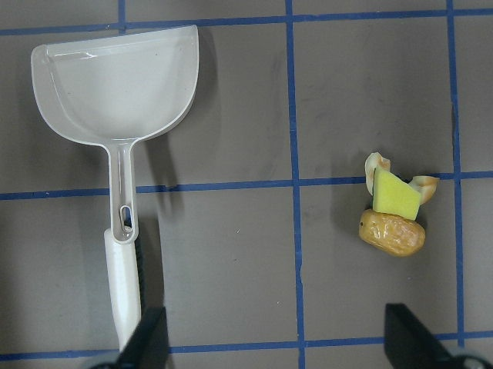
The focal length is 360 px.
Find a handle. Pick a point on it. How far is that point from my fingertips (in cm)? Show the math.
Where the fingertips would meet: at (274, 314), depth ≈ 16.0 cm
Handle: at (120, 255), depth ≈ 46.3 cm
Forward = object depth - fingertip depth = 46.3 - 16.0 = 30.3 cm
Right of the fingertips ≈ -17.7 cm
Down from the fingertips ≈ 3.3 cm
Distance = sqrt(forward^2 + right^2 + down^2) = sqrt(30.3^2 + (-17.7)^2 + 3.3^2) = 35.2 cm
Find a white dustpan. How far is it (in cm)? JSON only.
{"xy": [112, 92], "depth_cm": 51.4}
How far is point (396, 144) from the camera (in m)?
0.522
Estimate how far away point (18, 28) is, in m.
0.513
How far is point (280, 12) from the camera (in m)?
0.515
